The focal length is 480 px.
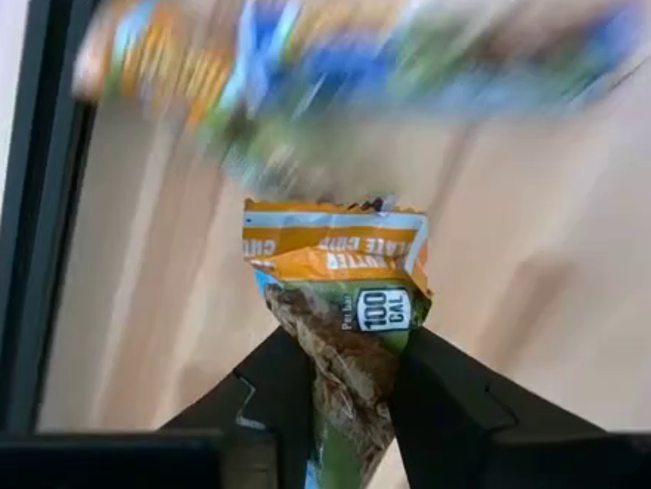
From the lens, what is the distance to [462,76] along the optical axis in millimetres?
161

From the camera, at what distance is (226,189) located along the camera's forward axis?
188 mm

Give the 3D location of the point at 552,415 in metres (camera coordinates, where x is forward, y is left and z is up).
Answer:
(0.063, -0.029, -0.022)

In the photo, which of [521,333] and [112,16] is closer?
[112,16]

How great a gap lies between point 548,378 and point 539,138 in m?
0.116

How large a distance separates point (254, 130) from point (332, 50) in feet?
0.118

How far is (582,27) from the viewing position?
0.176 m

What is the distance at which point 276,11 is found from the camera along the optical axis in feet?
0.520

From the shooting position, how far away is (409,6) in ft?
0.556

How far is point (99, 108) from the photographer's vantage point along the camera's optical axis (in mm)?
174

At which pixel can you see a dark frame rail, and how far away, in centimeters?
[28,200], 16.4 centimeters

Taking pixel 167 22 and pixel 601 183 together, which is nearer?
pixel 167 22

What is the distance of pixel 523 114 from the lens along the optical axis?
186 mm

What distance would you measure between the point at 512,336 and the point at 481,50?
128mm

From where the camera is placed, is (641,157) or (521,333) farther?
(521,333)

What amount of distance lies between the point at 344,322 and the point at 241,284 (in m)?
0.128

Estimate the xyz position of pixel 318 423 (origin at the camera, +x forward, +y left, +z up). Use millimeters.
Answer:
(85, 1, -32)

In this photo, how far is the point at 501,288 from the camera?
21.2cm
